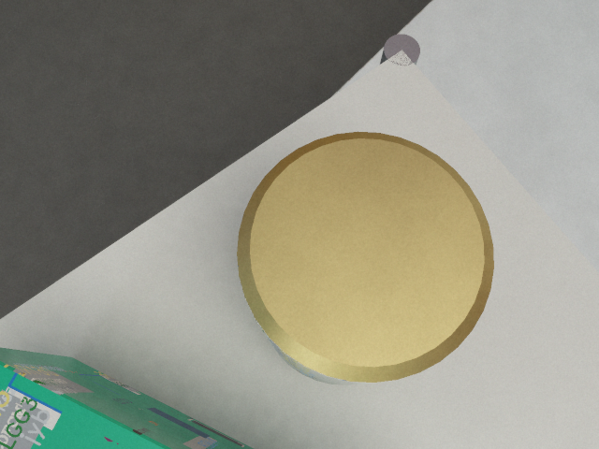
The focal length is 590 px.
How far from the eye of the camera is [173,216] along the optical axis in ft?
0.927

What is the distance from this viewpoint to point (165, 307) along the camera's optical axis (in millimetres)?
271

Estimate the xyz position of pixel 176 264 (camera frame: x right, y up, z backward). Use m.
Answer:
(-0.058, -0.019, -0.276)

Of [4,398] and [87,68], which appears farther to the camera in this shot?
[87,68]

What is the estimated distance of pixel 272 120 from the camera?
153.8 centimetres

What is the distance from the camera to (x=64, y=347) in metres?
0.266

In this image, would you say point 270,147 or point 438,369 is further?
point 270,147

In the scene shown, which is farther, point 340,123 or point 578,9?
point 578,9

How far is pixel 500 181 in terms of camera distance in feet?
0.943

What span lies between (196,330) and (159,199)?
125.4 cm

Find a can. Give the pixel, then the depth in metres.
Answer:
(364,258), 0.165 metres

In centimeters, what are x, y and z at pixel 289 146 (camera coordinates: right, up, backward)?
(-0.5, 3.9, -29.2)

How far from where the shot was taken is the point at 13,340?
0.876ft

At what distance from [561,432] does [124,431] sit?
18.8 centimetres

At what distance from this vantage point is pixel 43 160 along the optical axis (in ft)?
4.946

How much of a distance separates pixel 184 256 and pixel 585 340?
0.188 meters

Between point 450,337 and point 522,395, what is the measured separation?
0.410ft

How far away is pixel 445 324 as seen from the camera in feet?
0.524
